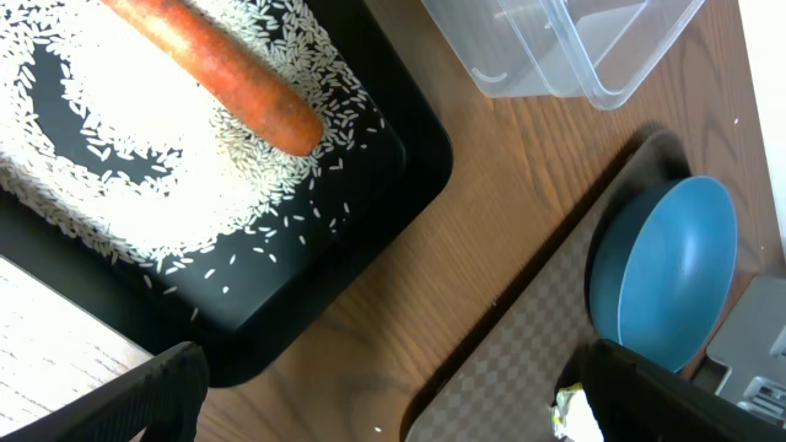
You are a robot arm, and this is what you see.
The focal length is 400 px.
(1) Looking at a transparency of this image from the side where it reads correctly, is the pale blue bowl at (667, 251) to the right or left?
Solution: right
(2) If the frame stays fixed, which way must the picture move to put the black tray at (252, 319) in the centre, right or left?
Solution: right
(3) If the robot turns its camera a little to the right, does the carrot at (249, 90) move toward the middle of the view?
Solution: no
